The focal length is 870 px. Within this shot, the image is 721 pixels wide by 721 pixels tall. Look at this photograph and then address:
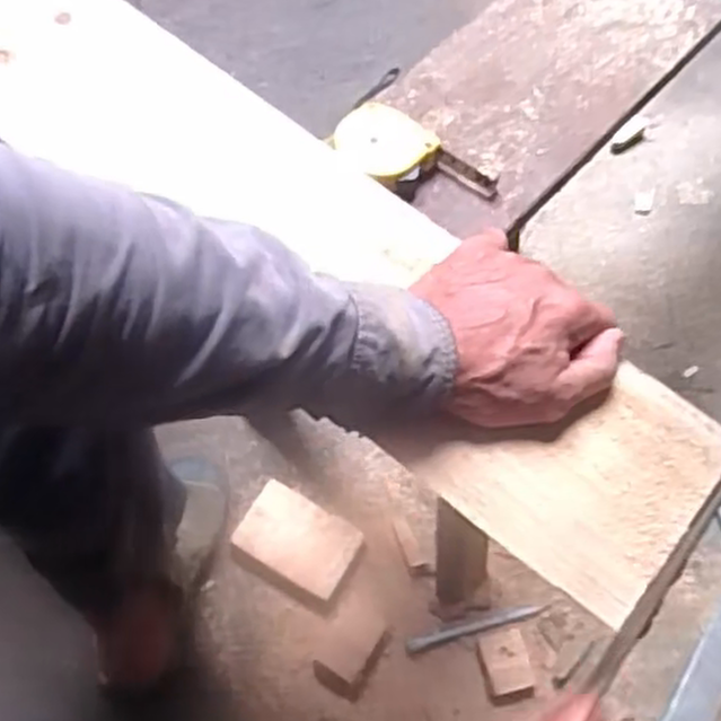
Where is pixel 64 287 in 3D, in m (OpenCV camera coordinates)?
(-0.105, -0.026, 0.305)

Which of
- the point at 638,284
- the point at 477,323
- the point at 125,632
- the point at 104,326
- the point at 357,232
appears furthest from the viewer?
the point at 638,284

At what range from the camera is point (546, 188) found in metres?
0.575

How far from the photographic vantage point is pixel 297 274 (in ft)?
1.265

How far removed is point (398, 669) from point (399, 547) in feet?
0.409

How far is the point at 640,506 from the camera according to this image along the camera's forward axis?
1.487 ft

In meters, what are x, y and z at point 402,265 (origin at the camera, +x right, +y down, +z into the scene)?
(0.024, -0.055, 0.507)

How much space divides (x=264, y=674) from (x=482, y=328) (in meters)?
0.545

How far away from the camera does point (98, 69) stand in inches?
22.32

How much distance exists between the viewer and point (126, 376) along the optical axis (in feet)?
1.113

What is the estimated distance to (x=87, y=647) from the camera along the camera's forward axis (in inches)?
33.99

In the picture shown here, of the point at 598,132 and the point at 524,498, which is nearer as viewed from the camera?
the point at 524,498

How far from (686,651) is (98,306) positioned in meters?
0.780

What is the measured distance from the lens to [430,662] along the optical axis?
0.861 meters

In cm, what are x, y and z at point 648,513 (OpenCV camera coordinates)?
(14.8, 7.9, 45.1)

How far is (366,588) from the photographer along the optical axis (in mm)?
895

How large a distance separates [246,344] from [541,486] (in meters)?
0.183

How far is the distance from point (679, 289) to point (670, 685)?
18.90 inches

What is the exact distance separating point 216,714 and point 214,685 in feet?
0.091

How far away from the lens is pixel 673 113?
1.264 meters

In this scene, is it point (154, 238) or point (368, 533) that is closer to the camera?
point (154, 238)

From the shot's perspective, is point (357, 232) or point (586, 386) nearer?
point (586, 386)

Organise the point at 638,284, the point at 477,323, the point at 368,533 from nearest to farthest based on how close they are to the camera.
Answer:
the point at 477,323
the point at 368,533
the point at 638,284
